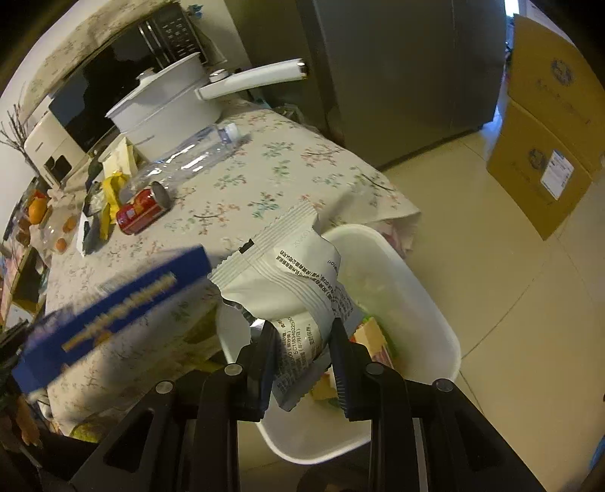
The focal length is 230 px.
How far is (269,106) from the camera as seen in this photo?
753 mm

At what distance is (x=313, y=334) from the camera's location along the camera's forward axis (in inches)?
3.83

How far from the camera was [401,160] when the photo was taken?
2.147ft

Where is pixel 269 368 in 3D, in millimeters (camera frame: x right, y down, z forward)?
(-13, 40, 84)

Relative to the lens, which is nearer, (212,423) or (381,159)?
(212,423)

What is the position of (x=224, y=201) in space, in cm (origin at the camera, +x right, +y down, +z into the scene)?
(-10.3, -8.3, 28.0)

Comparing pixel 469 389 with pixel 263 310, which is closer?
pixel 263 310

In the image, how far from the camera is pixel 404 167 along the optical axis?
2.106 feet

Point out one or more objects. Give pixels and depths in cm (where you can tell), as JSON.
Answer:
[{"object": "white snack wrapper", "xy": [287, 287], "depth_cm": 9.9}, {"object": "clear bottle", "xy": [188, 159]}, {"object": "white bin", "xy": [427, 302], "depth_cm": 22.0}, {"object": "red can", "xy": [141, 211], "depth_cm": 27.5}, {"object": "bench", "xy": [287, 166], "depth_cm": 28.3}]

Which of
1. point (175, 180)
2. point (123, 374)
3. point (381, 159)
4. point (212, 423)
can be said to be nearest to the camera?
point (212, 423)

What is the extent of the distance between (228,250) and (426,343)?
0.857ft

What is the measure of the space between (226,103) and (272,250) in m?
0.568

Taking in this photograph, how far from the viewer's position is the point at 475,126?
0.623 metres

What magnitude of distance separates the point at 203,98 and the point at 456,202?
685 mm

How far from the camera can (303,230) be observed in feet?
0.392

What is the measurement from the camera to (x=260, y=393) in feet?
0.220

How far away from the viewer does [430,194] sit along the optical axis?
1.905ft

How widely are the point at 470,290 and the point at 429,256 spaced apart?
13.7 centimetres
